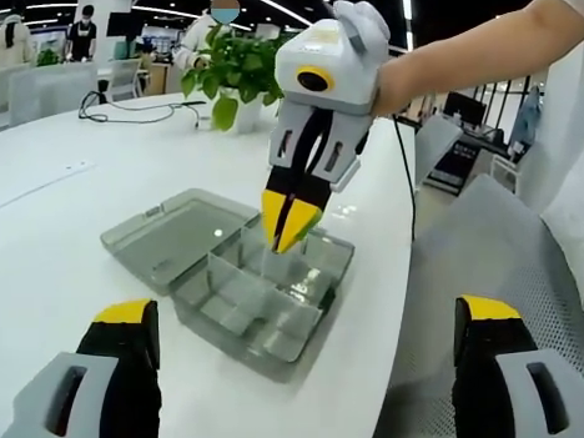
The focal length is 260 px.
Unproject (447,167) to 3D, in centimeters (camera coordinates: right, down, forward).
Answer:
(176.7, -54.2, 258.0)

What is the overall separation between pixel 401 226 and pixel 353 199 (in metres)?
0.107

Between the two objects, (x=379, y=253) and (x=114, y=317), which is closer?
(x=114, y=317)

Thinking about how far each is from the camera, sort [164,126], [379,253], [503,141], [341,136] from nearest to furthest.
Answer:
[341,136]
[379,253]
[164,126]
[503,141]

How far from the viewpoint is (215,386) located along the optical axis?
170mm

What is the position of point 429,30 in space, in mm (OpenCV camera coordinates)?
(2696, -3608, 3628)

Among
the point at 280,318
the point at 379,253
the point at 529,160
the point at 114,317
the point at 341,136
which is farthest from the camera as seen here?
the point at 529,160

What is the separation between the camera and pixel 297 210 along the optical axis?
7.98 inches

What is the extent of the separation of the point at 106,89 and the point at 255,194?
2.752 m

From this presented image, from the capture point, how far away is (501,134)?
229.0 centimetres

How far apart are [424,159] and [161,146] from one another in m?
1.056

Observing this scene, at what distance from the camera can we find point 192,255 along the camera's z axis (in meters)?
0.253

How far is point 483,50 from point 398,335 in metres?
0.320

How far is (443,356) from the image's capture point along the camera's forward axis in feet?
0.635

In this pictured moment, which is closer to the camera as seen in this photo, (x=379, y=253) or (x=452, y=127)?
(x=379, y=253)

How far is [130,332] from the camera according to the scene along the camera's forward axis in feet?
0.226

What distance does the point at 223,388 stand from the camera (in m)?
0.170

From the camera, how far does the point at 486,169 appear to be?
220.9 centimetres

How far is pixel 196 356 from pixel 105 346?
0.153 m

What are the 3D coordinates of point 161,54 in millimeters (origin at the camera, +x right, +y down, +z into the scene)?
(-2473, -2931, 3712)

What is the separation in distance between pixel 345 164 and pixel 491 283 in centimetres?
19.4

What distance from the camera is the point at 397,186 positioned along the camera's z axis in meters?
0.582

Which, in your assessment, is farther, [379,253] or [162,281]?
[379,253]
